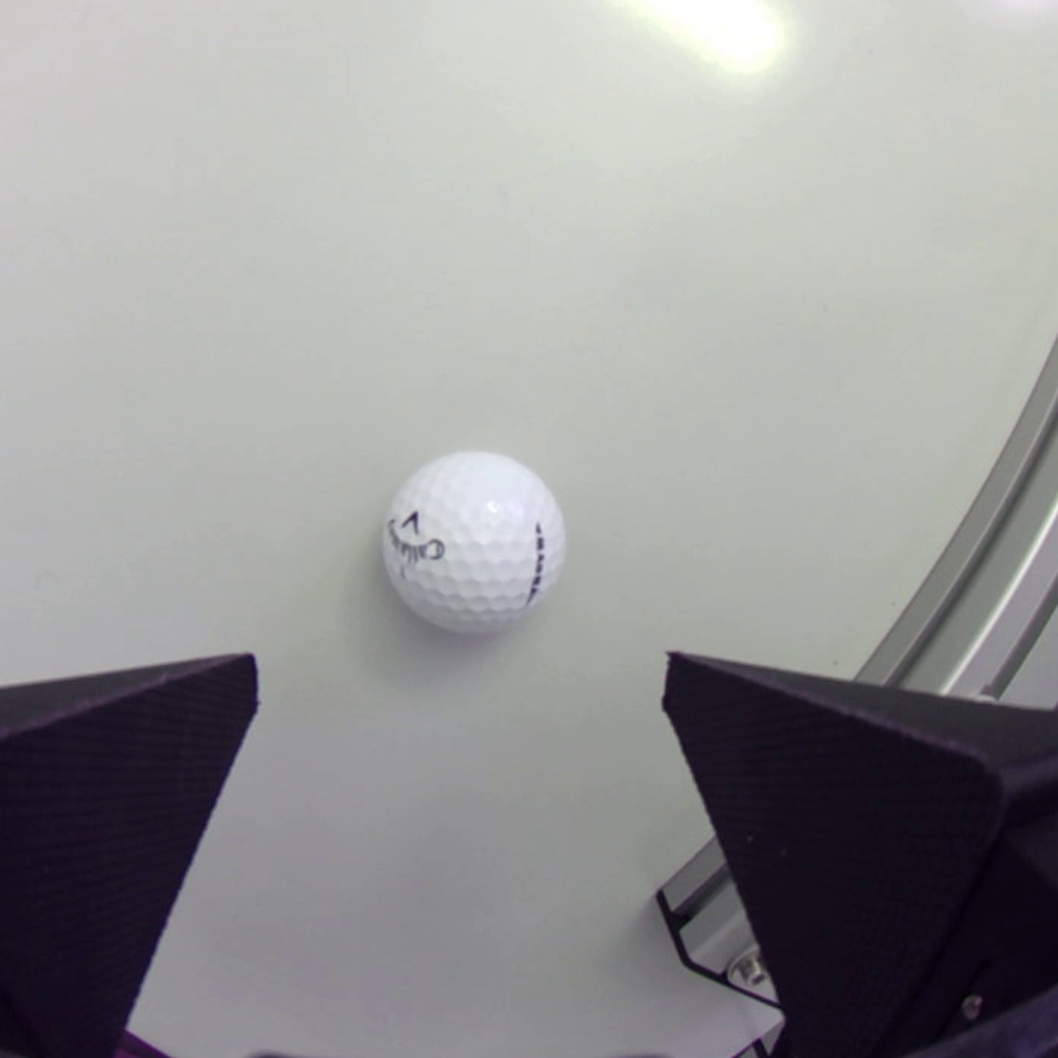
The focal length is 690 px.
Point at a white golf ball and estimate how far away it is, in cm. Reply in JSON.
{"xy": [473, 540], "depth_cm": 14.3}
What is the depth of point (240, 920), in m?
0.202
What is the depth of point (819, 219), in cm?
17.4
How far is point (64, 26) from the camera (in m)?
0.171
